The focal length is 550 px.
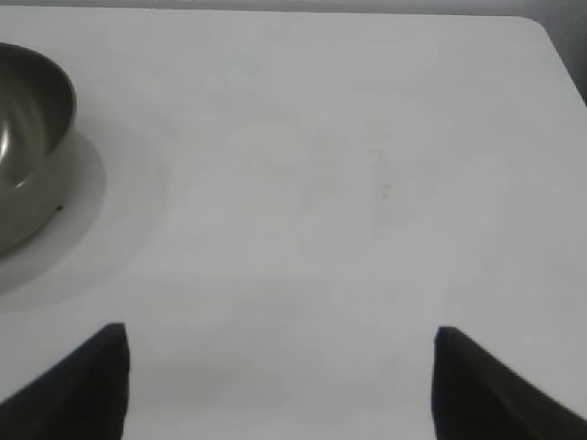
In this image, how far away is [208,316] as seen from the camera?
377mm

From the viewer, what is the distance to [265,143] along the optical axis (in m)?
0.494

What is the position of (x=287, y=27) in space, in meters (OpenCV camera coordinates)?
(-0.007, -0.218, 0.624)

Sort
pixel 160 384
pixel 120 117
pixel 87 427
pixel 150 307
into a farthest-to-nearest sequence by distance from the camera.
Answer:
pixel 120 117 → pixel 150 307 → pixel 160 384 → pixel 87 427

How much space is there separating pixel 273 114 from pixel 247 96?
37 millimetres

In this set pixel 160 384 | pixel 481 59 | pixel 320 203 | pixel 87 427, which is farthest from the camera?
pixel 481 59

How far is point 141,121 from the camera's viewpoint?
512 mm

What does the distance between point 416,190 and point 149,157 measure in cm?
23.1

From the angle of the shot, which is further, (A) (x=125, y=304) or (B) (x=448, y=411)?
(A) (x=125, y=304)

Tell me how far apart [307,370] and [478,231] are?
0.178 meters

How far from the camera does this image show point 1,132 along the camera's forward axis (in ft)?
1.538

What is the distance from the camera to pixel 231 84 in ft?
1.812

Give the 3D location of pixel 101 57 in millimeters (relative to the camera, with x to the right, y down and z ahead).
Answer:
(-202, -172, 579)

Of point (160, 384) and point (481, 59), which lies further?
point (481, 59)

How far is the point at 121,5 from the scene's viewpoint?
2.272ft

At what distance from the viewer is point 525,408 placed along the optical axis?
0.088m

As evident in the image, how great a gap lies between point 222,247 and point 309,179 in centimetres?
10.0

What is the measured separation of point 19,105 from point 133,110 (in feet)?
0.321

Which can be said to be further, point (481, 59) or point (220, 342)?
point (481, 59)

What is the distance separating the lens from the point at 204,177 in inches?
18.33

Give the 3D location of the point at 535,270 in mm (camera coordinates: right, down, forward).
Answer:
(176, 37, 407)

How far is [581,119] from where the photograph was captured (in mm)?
524

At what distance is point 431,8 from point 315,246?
1.335ft
